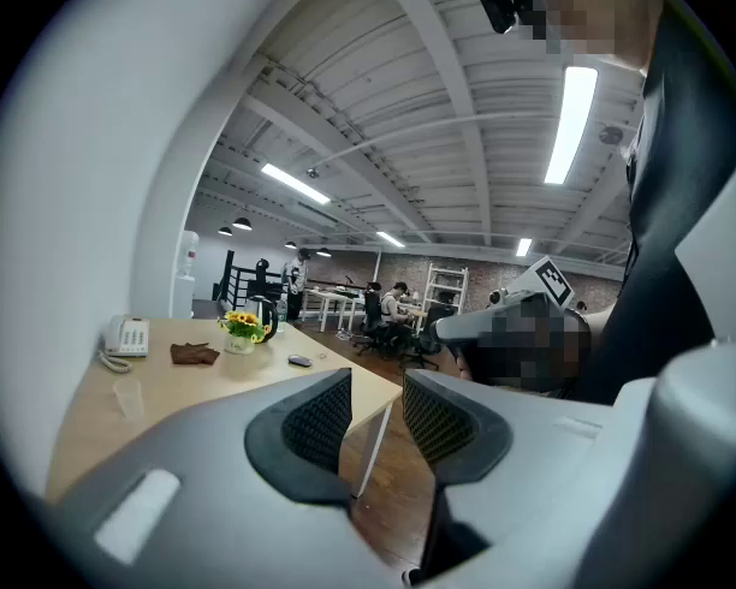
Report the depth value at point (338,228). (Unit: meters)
5.142 meters
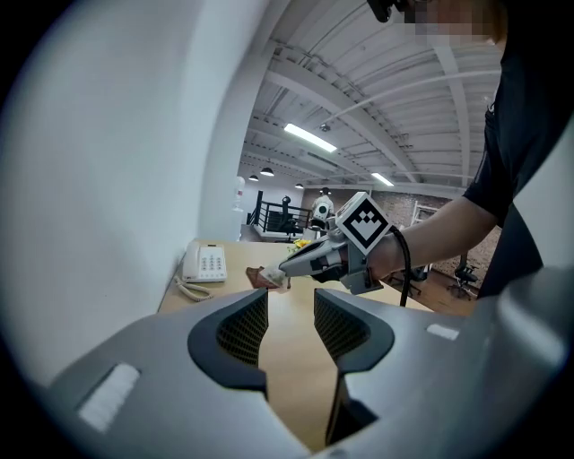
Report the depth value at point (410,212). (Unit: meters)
3.567 meters
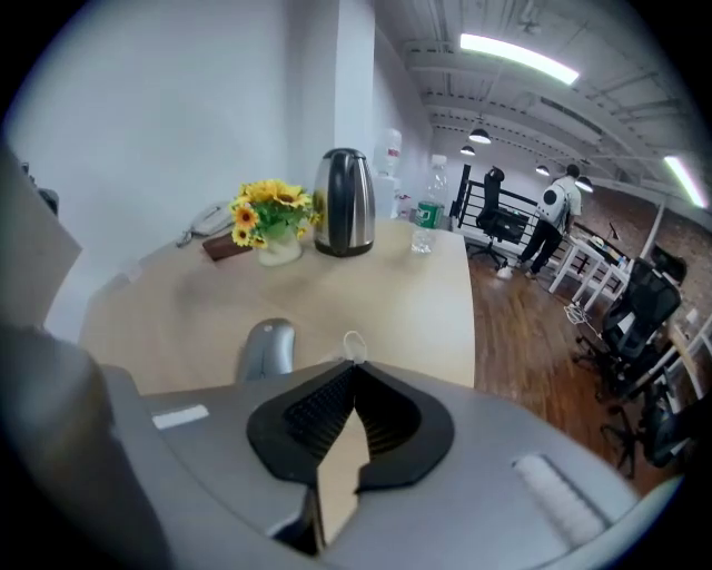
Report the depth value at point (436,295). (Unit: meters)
0.286 meters
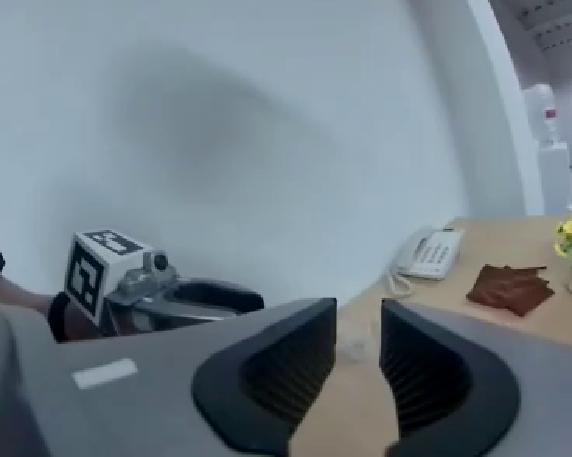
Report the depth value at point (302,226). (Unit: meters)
0.621 meters
